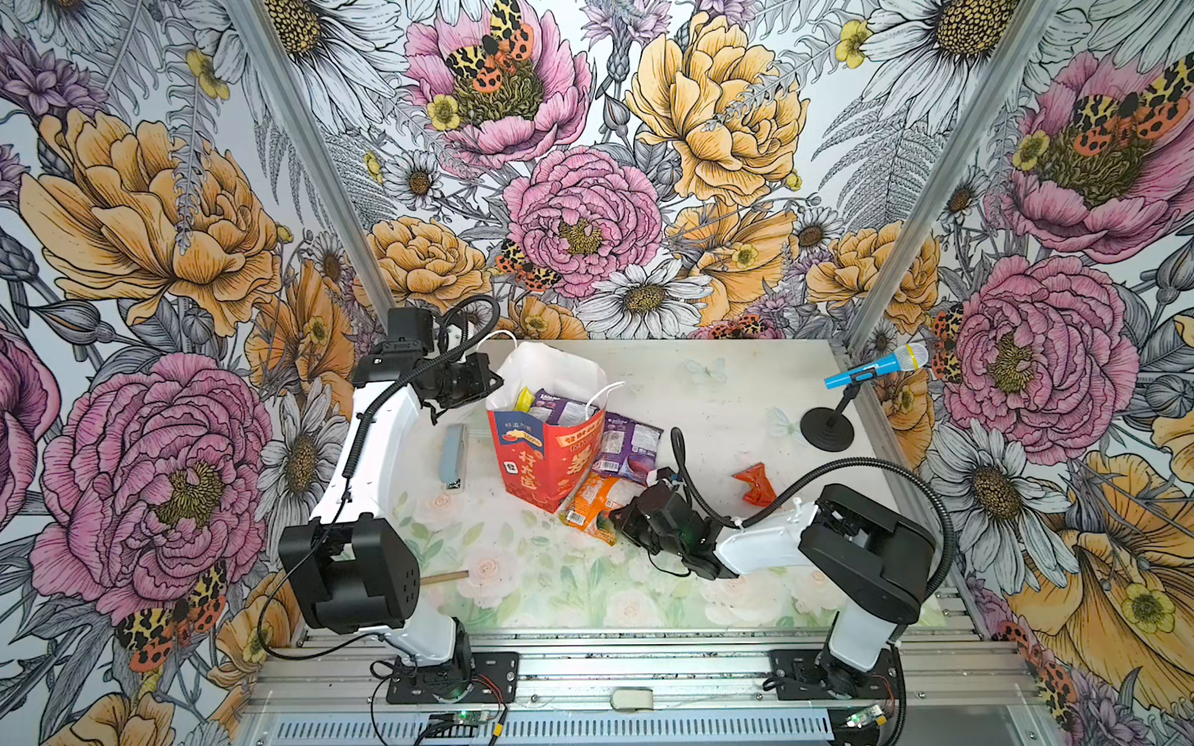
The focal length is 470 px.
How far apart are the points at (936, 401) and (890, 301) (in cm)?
27.9
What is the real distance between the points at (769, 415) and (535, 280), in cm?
63.8
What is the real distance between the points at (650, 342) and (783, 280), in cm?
36.6
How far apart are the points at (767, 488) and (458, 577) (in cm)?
62.3
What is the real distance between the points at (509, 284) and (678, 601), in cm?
78.5
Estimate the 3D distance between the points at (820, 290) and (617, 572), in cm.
81.7
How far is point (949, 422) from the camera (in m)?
0.941
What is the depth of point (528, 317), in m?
1.218
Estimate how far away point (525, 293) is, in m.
1.157
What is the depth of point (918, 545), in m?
0.493
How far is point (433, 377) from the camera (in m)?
0.633
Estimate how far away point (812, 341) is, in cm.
126.5
